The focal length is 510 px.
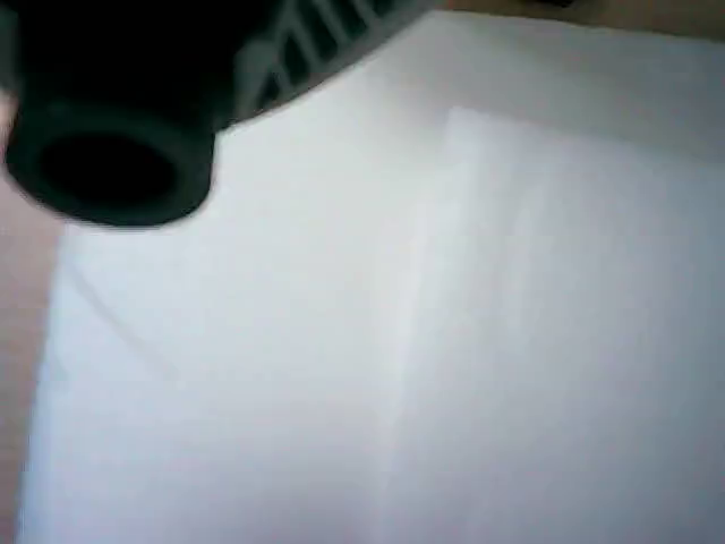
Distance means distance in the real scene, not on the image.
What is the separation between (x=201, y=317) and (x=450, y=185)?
12.6 centimetres

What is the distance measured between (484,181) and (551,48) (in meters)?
0.060

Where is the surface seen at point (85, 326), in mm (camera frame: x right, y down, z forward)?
(-128, 24, 227)

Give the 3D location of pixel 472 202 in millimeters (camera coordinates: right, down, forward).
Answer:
(43, -31, 226)

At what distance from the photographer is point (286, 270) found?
227mm

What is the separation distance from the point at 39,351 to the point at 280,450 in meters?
0.117

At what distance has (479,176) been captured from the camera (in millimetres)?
224

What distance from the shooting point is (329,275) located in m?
0.229

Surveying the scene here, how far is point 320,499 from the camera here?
9.96 inches

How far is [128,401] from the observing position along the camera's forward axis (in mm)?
236

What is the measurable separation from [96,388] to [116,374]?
1.1 centimetres

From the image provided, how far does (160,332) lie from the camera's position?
0.230 meters

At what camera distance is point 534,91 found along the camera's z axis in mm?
218

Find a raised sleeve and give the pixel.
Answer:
[108, 170]

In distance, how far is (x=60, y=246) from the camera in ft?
0.717
